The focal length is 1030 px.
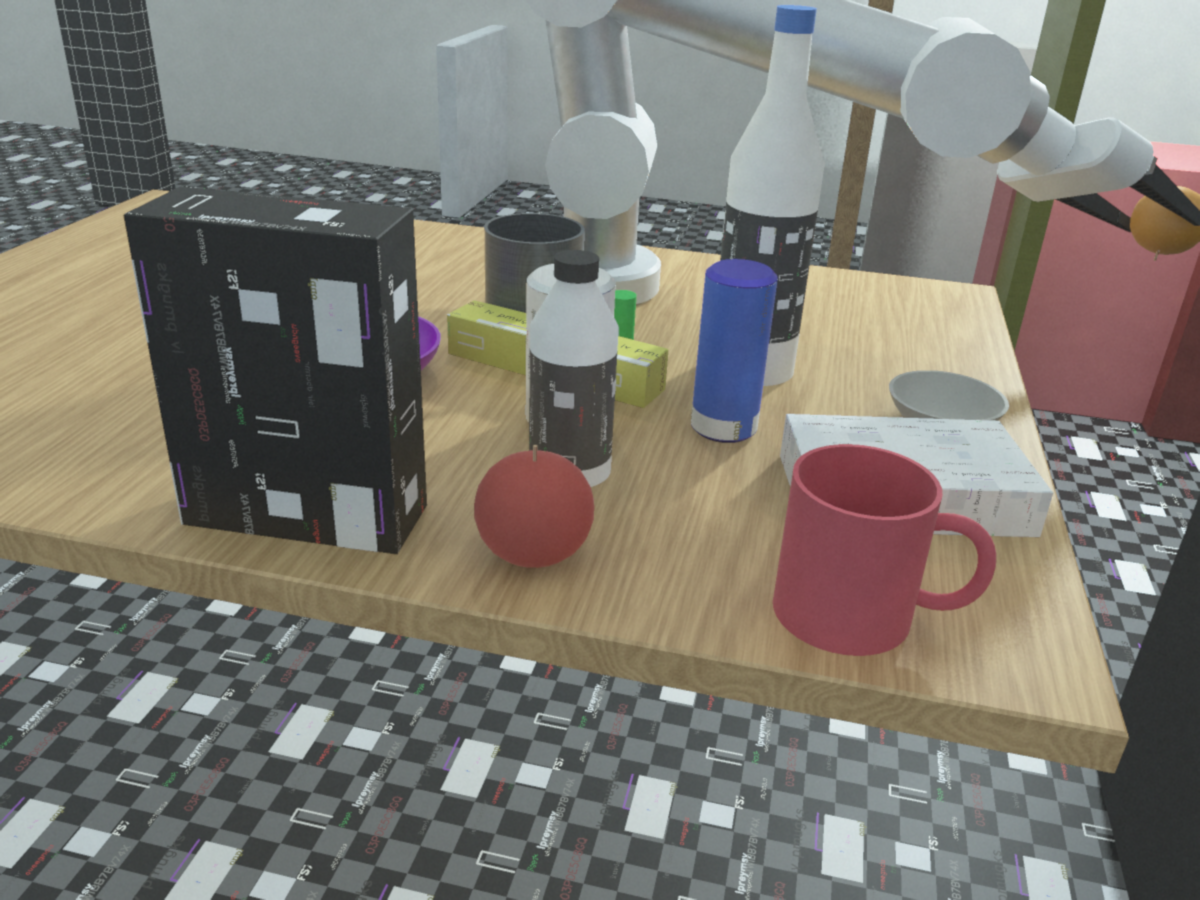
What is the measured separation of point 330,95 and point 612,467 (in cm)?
371.0

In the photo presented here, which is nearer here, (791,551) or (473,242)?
(791,551)

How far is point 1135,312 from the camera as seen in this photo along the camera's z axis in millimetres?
2255

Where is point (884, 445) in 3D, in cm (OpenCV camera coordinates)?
(20.3, -0.3, 73.2)

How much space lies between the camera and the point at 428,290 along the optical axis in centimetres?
106.3

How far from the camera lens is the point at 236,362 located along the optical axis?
1.985ft

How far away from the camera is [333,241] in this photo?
557mm

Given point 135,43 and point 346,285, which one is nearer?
point 346,285

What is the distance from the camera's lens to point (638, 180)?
97.5cm

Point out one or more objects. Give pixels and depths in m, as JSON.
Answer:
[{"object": "bottle", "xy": [574, 368], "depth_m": 0.686}, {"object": "can", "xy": [732, 349], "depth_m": 0.760}]

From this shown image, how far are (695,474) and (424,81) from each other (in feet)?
11.551

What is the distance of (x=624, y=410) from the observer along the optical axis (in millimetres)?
844

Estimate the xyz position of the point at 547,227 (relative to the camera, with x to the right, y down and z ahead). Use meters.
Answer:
(-0.050, -0.211, 0.976)

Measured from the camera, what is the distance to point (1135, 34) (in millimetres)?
3200

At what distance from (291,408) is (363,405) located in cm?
4.6

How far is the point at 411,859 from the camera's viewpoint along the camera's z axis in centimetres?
125.0

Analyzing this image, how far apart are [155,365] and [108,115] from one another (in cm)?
317.9

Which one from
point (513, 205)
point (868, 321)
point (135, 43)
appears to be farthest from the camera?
point (513, 205)
